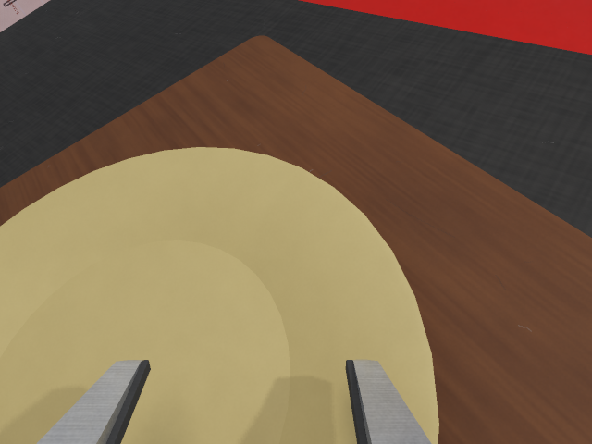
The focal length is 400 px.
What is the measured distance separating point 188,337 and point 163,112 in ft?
0.550

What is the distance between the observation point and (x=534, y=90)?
8.56 inches

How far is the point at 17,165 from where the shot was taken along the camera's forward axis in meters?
0.278

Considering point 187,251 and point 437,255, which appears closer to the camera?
point 437,255

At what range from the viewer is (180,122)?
0.265 metres

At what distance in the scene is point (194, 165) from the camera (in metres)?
0.215

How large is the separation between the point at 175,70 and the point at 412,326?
258mm

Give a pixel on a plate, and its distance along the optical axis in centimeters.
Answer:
[204,302], 18.0 centimeters

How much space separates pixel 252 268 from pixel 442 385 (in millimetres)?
91

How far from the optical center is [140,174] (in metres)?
0.221

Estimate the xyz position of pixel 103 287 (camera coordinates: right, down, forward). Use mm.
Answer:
(-94, 32, 196)

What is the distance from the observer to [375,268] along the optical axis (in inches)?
6.23

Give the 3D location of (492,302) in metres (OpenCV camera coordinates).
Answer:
(0.077, 0.031, 0.158)

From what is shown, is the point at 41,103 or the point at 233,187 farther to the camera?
the point at 41,103

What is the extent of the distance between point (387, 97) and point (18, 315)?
22.7 centimetres

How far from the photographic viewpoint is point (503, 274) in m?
0.163

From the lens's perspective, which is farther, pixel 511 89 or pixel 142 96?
pixel 142 96

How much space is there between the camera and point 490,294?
0.523ft
